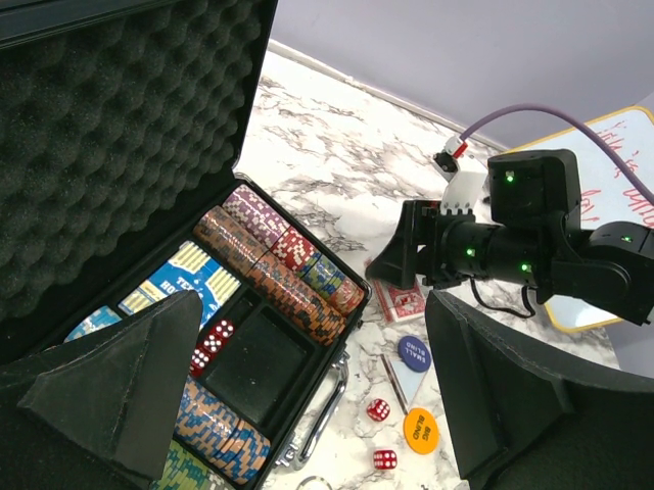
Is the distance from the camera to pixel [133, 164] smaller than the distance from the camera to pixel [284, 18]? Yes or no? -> yes
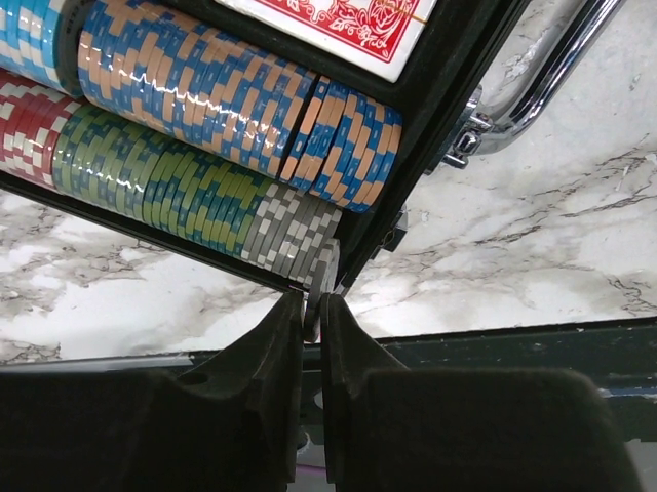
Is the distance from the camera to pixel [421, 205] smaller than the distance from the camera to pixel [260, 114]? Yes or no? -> no
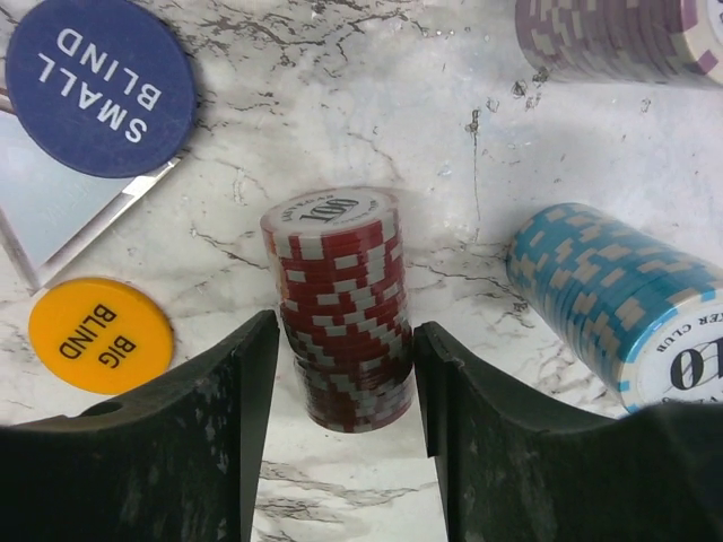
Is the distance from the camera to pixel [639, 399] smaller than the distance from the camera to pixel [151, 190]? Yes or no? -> yes
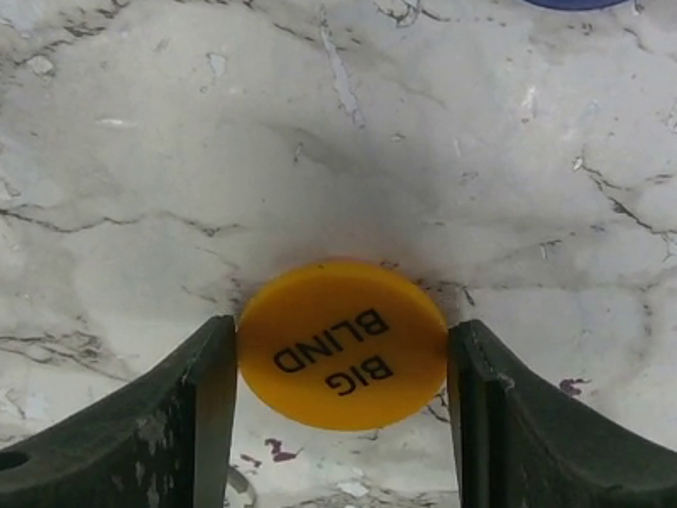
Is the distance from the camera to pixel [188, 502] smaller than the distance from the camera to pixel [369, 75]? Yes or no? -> yes
